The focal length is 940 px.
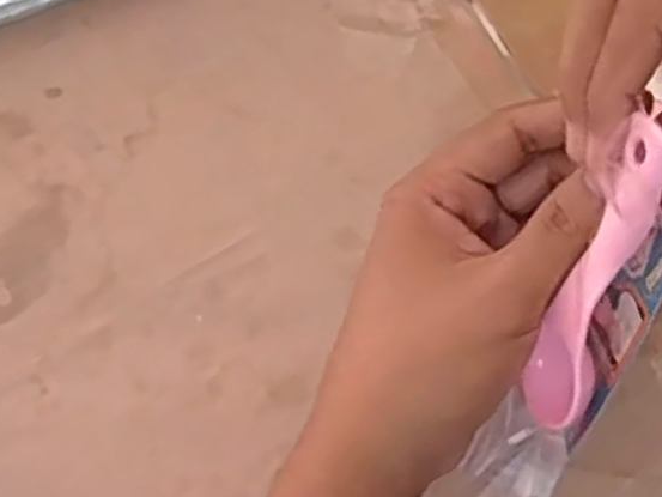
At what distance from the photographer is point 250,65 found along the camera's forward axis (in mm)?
457

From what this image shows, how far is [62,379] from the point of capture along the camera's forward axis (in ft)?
1.40

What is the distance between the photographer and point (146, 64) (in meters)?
0.47

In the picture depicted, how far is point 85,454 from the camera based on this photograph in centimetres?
41.4

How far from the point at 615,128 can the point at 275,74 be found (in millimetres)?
219

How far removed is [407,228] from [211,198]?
0.14 metres

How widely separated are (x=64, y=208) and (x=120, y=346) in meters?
0.07

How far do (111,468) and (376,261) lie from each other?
156 millimetres

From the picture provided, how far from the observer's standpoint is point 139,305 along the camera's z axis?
1.406 ft

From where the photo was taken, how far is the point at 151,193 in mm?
444

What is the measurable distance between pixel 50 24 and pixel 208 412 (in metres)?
0.20

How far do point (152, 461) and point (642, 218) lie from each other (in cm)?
23.1

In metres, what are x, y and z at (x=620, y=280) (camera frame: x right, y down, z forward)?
(0.093, 0.010, 0.294)

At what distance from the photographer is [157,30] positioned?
47.5 centimetres

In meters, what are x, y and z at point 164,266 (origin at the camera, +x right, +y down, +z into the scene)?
(-0.065, 0.008, 0.430)

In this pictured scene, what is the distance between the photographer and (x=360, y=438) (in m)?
0.30

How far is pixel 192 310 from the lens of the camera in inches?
16.57

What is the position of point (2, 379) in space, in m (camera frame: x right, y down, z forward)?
(-0.126, 0.054, 0.433)
